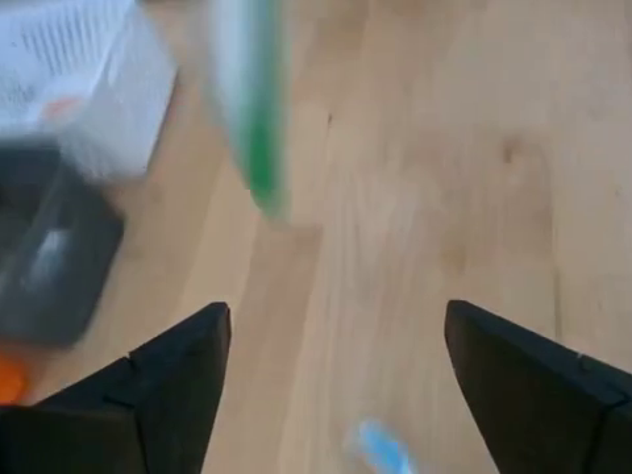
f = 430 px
I'm wondering how far the spot at pixel (360, 424) is from the spot at pixel (416, 173). [cm]
=> 16.4
If you measured straight from the spot at pixel (341, 212) to the spot at pixel (116, 65) with a ruler, what would you get, in cm?
=> 20.7
Find which of the spot at pixel (242, 339) and the spot at pixel (116, 65) lies farther from the camera.
=> spot at pixel (116, 65)
